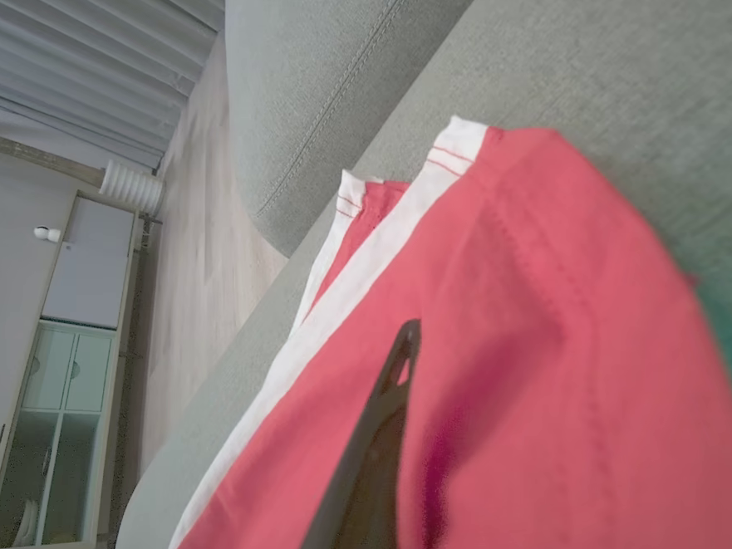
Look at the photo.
Figure out the depth difference between the surface at (205, 348) and the closer surface at (670, 194)
Reply in plain English. -> The additional distance from the camera to the surface at (205, 348), beyond the surface at (670, 194), is 1504mm.
Could you figure out which of the surface at (28, 495) and the surface at (683, 99) is farther away? Reply in plain English. -> Ranking the surface at (28, 495) and the surface at (683, 99) by depth, the farther comes out as the surface at (28, 495).
is the surface at (412, 355) nearer to camera compared to the surface at (36, 480)
(yes/no) -> Yes.
Can you tell how far the surface at (253, 186) is from the camera? Reply in plain English. -> The camera's distance to the surface at (253, 186) comes out to 467mm.
distance the surface at (28, 495) and the surface at (412, 355)
Reply in plain English. -> The distance separating the surface at (28, 495) and the surface at (412, 355) is roughly 2233mm.
